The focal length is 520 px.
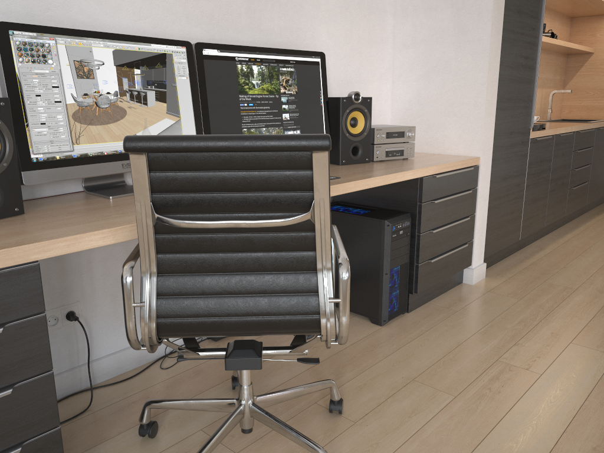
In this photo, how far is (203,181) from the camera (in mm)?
1241

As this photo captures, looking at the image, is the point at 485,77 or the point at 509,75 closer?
the point at 485,77

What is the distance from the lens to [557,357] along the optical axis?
2214mm

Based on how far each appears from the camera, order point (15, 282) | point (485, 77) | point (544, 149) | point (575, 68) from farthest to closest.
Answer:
point (575, 68) → point (544, 149) → point (485, 77) → point (15, 282)

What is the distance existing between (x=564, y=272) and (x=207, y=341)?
7.51 feet

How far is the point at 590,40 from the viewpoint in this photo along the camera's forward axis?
211 inches

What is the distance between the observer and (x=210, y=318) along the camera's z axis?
1.38 metres

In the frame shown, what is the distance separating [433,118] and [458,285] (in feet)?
3.25

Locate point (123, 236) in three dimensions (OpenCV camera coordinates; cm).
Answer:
(-47, 3, 137)

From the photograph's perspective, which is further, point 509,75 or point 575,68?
point 575,68

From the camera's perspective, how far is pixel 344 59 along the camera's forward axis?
112 inches

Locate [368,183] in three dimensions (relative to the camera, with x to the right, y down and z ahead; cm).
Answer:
(28, -18, 216)

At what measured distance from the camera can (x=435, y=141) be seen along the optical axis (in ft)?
10.1

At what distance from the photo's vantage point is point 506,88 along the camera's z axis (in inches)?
120

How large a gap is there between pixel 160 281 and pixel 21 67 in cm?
76

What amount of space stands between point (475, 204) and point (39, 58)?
2299 millimetres

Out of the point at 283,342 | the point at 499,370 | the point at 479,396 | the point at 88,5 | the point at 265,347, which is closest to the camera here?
the point at 265,347

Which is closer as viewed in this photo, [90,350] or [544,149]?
[90,350]

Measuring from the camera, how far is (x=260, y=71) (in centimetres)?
223

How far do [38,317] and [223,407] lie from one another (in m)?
0.64

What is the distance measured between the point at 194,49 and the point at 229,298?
1105mm

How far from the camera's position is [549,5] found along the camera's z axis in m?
4.69

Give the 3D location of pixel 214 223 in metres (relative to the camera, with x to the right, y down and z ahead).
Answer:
(-0.20, -0.01, 1.23)
